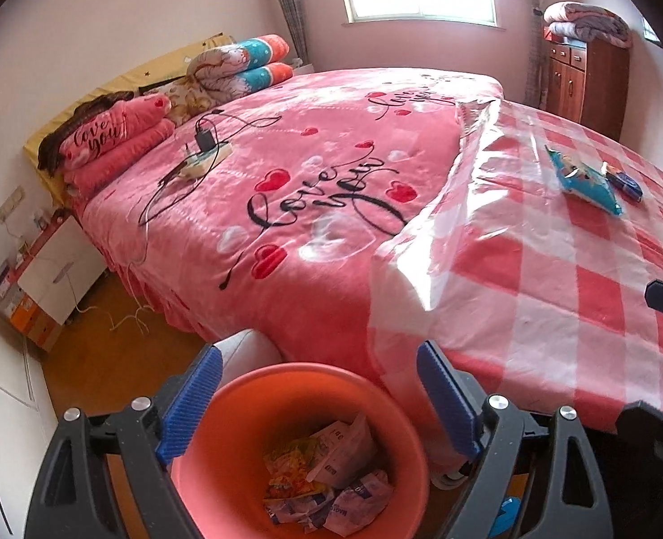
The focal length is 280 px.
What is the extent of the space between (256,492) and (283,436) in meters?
0.095

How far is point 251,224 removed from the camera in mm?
432

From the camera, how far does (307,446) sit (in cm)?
31.4

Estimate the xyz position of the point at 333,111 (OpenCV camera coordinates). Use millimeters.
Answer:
(11, -505, 780)

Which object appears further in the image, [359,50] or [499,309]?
[359,50]

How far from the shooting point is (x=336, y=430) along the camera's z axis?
0.335m

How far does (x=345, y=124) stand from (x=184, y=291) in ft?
1.926

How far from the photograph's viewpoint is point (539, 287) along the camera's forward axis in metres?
0.162

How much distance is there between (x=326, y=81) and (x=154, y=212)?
121.2 cm

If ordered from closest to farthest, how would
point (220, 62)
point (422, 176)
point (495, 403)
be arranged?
point (495, 403)
point (422, 176)
point (220, 62)

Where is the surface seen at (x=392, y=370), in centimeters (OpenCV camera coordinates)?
(4.8, 7.8, 20.0)

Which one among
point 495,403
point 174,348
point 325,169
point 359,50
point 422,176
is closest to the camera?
point 495,403

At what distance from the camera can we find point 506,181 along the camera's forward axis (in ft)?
0.794

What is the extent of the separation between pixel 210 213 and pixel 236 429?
15.62 inches

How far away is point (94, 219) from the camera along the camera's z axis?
814mm

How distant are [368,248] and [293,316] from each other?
0.124 m

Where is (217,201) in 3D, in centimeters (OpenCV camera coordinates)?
(-23.4, -14.2, 52.2)

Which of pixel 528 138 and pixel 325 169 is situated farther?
pixel 325 169

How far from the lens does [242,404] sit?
9.21 inches

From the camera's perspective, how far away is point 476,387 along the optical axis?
79 mm

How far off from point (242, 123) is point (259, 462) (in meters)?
1.085

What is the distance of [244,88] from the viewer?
142.8 centimetres

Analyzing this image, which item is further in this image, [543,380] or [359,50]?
[359,50]
